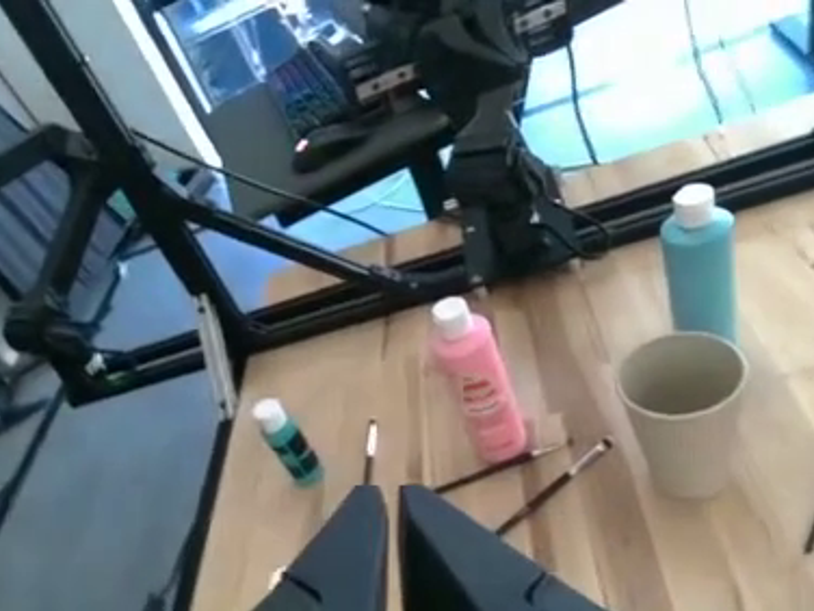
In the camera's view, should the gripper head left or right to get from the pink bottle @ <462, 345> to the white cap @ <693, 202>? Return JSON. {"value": "right"}
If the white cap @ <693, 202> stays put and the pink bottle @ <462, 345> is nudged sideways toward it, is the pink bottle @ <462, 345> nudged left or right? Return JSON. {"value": "right"}
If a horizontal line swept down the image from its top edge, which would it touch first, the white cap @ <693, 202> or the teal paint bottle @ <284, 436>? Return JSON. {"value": "the white cap"}
